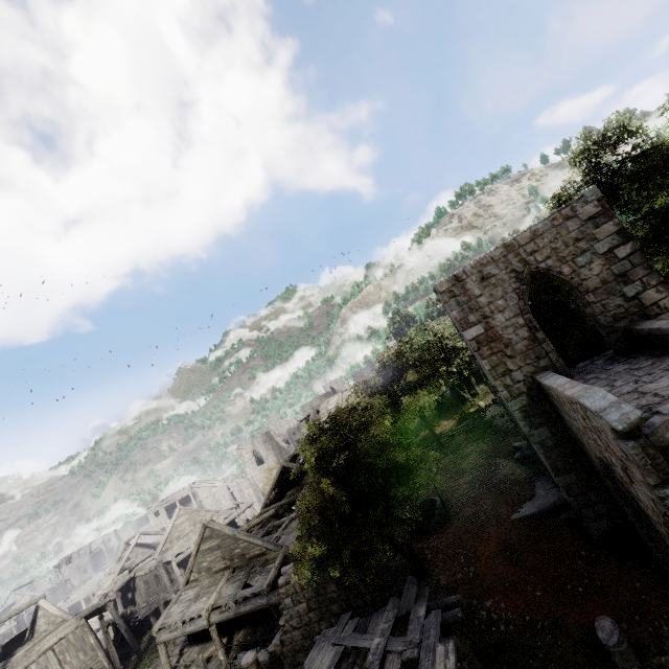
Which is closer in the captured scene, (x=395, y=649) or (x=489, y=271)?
(x=395, y=649)

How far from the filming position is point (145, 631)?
33.6m

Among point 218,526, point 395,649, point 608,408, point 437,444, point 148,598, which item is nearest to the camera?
point 608,408

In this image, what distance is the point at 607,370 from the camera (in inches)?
409

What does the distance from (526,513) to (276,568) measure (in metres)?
12.7

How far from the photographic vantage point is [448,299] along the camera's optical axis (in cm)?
1271

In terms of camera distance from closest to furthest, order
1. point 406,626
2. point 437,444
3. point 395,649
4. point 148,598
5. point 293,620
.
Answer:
point 395,649 < point 406,626 < point 293,620 < point 437,444 < point 148,598

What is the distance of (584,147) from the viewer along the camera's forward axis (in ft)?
38.4

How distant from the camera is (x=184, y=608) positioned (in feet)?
64.2

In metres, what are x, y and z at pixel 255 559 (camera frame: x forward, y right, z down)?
(19.50, -4.60, 13.13)

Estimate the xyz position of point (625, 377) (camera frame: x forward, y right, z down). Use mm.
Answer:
(9102, 7921, 1180)

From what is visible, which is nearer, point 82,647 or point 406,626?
point 406,626

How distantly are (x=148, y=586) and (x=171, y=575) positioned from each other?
10.8ft

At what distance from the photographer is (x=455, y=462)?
2114 cm

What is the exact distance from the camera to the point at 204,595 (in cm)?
1956

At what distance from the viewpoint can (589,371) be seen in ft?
36.9

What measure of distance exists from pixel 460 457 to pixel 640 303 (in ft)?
45.5

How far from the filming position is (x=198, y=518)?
38.6 m

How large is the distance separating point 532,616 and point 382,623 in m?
4.63

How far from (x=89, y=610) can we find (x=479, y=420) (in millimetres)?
34612

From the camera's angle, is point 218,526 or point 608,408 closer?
point 608,408

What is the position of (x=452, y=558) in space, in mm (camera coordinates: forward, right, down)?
(13703, 4818, 9185)

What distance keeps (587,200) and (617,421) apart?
28.8 feet
